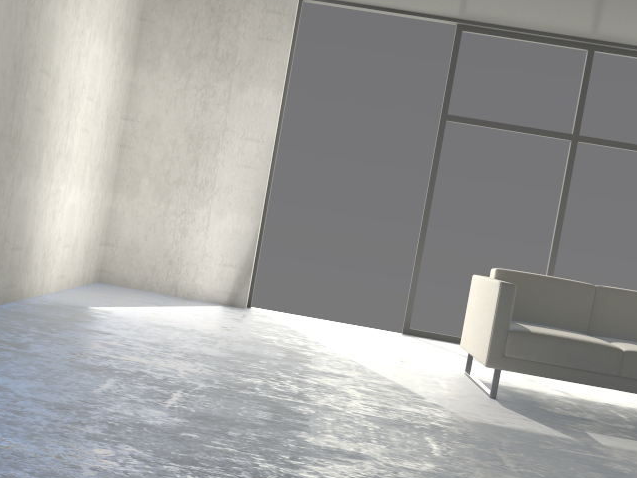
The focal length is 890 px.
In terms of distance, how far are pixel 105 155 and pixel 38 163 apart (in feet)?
5.00

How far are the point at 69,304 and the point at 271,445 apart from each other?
113 inches

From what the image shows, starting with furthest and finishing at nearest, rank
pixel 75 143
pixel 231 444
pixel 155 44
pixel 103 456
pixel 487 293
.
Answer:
pixel 155 44 > pixel 75 143 > pixel 487 293 > pixel 231 444 > pixel 103 456

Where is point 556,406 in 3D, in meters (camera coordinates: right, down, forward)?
(1.23, 0.87, 4.69)

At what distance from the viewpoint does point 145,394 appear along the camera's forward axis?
3.16 m

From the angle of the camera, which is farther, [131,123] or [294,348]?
[131,123]

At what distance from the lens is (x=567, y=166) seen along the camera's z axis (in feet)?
23.3

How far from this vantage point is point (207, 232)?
273 inches

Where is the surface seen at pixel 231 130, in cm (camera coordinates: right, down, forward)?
(-68, -85, 692)

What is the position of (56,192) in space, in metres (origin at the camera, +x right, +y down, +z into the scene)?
(-1.64, -0.29, 5.44)

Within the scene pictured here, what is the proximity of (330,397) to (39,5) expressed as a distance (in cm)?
258

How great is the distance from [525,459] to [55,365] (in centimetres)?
180

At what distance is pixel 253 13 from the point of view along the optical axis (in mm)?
6908

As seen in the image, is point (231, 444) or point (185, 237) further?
point (185, 237)

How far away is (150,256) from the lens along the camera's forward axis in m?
6.92

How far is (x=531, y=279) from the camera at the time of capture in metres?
5.14

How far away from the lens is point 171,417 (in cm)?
288

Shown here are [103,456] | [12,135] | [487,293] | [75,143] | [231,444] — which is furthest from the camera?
[75,143]

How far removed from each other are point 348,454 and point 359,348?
2.84m

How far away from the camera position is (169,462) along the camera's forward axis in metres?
2.37

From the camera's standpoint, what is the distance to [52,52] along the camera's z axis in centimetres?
494

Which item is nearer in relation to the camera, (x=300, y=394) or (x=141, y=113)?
(x=300, y=394)

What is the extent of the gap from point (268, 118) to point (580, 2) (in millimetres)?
2368
